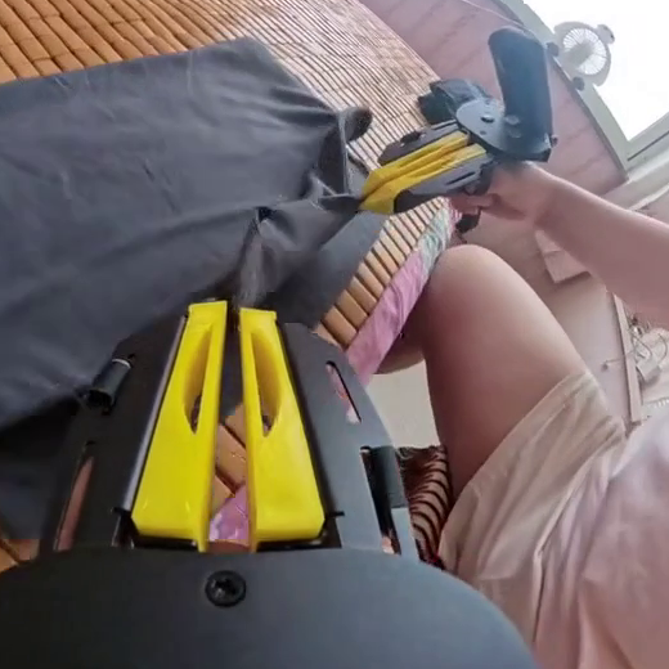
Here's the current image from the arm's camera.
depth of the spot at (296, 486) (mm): 71
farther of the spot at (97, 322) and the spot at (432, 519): spot at (432, 519)
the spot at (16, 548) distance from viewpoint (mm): 123
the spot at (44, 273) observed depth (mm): 170
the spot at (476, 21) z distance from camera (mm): 1214
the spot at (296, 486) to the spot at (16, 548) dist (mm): 185
